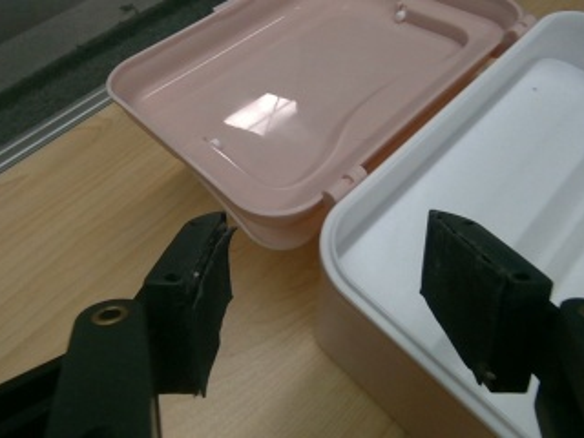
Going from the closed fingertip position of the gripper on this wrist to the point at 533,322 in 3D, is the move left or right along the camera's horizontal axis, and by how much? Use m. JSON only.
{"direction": "right", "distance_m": 0.035}

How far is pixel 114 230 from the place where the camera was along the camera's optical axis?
0.293 m

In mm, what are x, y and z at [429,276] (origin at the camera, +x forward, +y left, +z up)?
(100, -35, -14)

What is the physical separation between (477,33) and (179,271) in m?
0.254

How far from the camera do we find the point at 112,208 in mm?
303

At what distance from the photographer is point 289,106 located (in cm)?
23.9

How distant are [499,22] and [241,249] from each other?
0.223 meters

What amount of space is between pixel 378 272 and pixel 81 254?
0.220m

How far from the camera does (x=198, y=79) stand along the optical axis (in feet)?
0.826

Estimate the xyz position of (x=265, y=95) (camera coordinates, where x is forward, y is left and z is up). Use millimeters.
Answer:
(244, 16, 76)

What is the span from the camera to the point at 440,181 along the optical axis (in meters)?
0.196

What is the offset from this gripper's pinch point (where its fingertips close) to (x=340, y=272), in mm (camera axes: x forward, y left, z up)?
(28, -9, -12)

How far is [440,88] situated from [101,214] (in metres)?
0.251

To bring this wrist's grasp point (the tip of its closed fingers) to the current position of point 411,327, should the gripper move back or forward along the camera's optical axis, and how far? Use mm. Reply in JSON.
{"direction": "forward", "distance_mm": 47}

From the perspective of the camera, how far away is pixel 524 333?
0.237ft

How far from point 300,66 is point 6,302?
25.3 centimetres

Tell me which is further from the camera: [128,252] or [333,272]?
[128,252]

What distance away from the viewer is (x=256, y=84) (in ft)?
0.816

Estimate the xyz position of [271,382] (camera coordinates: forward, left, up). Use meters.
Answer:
(0.245, 0.013, -0.101)

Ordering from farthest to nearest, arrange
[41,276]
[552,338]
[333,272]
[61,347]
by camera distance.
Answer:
[41,276]
[61,347]
[333,272]
[552,338]

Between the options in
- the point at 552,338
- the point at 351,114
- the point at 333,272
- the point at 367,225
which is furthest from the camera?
the point at 351,114

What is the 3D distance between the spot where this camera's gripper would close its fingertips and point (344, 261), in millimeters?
61

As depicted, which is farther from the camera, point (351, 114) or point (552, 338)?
point (351, 114)

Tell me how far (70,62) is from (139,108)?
4.011 feet

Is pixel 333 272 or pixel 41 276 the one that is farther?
pixel 41 276

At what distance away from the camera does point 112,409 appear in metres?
0.049

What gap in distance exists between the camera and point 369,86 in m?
0.243
